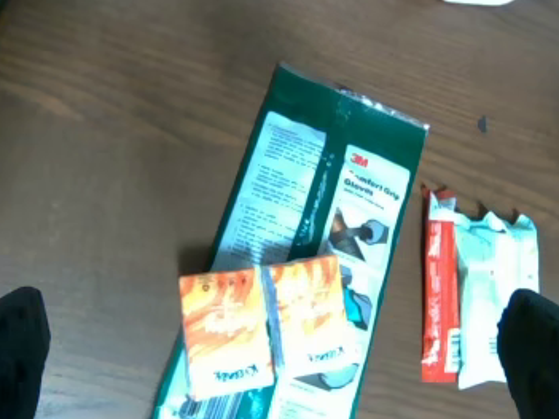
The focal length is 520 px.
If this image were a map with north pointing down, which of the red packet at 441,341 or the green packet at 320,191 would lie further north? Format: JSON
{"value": "the red packet"}

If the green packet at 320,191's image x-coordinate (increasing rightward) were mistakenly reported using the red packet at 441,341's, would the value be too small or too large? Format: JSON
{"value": "too large"}

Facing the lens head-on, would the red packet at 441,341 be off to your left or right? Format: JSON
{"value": "left"}

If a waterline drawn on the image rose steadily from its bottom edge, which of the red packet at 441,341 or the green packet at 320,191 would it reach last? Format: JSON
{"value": "the green packet"}

